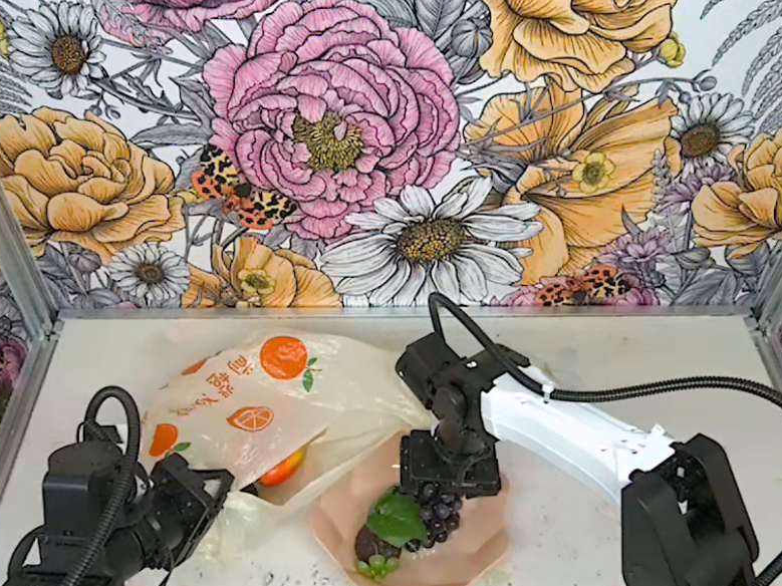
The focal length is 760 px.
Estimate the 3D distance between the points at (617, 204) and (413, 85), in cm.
36.3
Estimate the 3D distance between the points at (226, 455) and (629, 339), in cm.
68.0
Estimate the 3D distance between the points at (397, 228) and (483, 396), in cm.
52.4
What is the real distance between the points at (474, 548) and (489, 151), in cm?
54.4
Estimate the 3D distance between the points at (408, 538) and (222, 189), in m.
0.573
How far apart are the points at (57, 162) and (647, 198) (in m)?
0.856
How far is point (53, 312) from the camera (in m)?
1.273
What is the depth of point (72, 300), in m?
1.275
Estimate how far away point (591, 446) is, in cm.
62.7
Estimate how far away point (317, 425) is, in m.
0.948
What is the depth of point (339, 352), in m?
0.964
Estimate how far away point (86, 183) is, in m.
1.102
